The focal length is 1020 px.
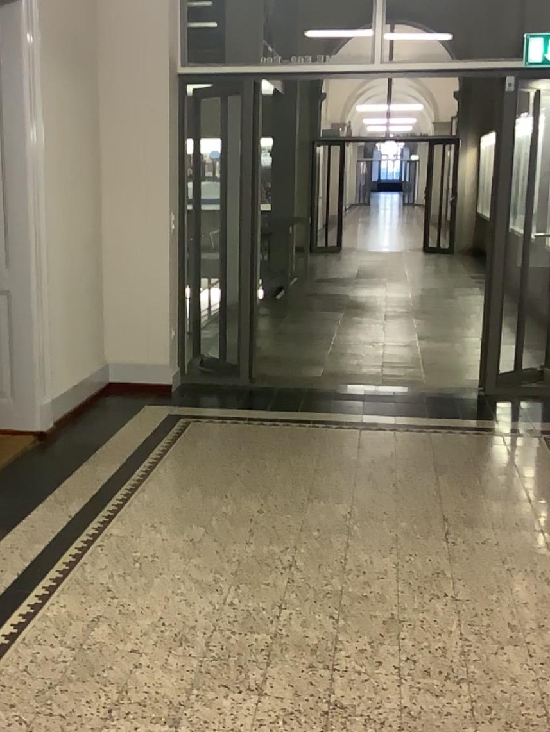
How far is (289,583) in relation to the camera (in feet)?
12.3

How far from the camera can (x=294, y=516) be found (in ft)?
14.7

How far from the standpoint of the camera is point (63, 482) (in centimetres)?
483

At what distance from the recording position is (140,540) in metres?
4.15

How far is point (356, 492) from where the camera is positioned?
482cm

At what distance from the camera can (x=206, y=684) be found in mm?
2997

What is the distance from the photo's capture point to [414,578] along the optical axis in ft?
12.6
